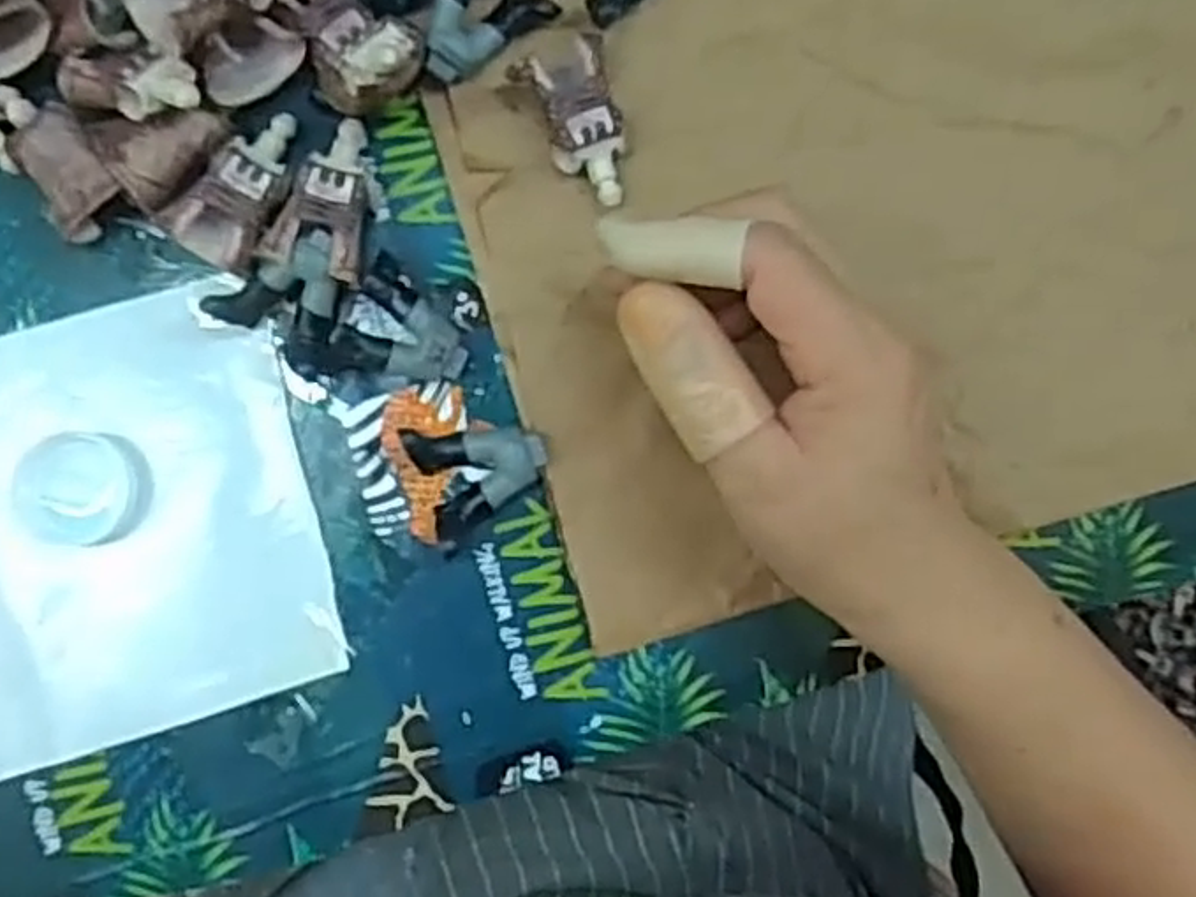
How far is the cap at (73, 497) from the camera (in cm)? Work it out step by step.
Opposite edges: (11, 489), (151, 489)
True size ≈ 4.0 cm
Size in pixels = 151 − 11 = 140 px
Focal length ≈ 1110 px
Distance = focal length × true size / size in pixels = 1110 × 4.0 / 140 = 31.7 cm
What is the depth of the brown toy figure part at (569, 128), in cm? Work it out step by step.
Opposite edges: (554, 30), (607, 209)
True size ≈ 5.5 cm
Size in pixels = √((607 − 554)² + (209 − 30)²) = 187 px
Distance = focal length × true size / size in pixels = 1110 × 5.5 / 187 = 32.6 cm
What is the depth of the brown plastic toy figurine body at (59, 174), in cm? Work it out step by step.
Opposite edges: (27, 122), (98, 235)
True size ≈ 3.9 cm
Size in pixels = √((98 − 27)² + (235 − 122)²) = 133 px
Distance = focal length × true size / size in pixels = 1110 × 3.9 / 133 = 32.5 cm
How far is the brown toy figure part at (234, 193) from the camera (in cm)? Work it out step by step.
Opposite edges: (296, 121), (181, 248)
True size ≈ 5.0 cm
Size in pixels = √((296 − 181)² + (248 − 121)²) = 171 px
Distance = focal length × true size / size in pixels = 1110 × 5.0 / 171 = 32.5 cm
